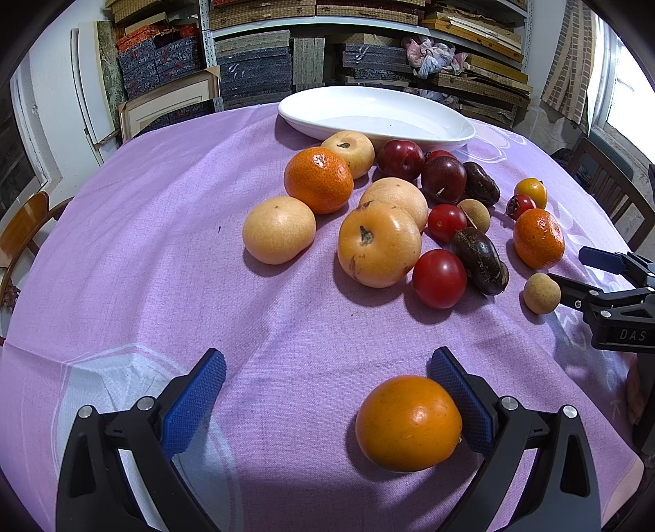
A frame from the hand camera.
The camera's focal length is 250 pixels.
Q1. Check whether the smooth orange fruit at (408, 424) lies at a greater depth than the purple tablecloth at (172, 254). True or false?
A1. false

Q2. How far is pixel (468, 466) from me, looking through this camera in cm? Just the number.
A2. 7.8

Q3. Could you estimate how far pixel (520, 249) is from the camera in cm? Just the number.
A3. 14.3

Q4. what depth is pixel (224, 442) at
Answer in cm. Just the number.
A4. 8.7

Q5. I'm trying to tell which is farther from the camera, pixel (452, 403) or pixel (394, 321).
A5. pixel (394, 321)

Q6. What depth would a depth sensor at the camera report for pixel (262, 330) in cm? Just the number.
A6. 12.0

